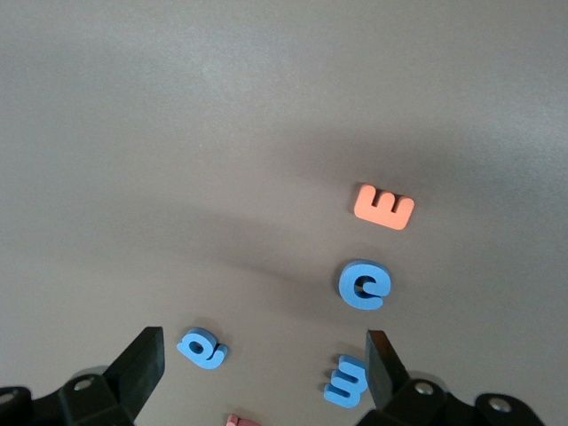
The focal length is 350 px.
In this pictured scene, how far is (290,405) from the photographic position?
0.261 metres

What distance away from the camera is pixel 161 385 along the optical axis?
27.2cm

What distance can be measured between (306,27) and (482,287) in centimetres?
18.9

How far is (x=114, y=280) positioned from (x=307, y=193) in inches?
6.10

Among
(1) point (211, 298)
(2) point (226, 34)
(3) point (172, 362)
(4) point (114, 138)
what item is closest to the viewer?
(2) point (226, 34)

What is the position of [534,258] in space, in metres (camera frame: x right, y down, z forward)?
(0.150, 0.025, 0.206)

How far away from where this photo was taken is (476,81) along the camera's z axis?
18.4cm

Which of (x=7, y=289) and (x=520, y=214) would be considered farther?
(x=7, y=289)

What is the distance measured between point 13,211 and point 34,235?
0.021 metres

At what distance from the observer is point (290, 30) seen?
0.189 metres

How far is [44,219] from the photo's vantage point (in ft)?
0.796

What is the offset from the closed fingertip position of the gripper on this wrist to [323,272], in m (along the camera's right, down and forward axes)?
(0.034, -0.026, 0.062)

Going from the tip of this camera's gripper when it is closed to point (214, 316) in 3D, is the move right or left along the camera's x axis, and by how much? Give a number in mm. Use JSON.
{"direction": "left", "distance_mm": 42}

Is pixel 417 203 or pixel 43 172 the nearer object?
pixel 417 203

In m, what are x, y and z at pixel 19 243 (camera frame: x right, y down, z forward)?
(-0.197, 0.020, 0.251)

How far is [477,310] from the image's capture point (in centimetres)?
22.0

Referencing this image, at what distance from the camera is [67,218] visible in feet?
0.788

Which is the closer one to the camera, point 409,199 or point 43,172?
point 409,199

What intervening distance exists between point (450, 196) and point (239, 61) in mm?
146

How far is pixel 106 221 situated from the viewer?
23.7cm

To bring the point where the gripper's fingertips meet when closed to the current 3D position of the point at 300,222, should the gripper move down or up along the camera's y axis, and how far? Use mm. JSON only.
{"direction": "up", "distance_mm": 59}

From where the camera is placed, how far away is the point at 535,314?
0.216 m

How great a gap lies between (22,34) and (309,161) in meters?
0.190

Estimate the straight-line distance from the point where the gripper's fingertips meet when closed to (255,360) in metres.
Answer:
0.101

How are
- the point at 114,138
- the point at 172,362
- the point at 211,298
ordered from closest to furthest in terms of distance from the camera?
1. the point at 114,138
2. the point at 211,298
3. the point at 172,362

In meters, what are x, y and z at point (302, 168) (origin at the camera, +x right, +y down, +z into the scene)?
(0.009, -0.030, 0.209)

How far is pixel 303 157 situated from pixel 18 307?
25.4 cm
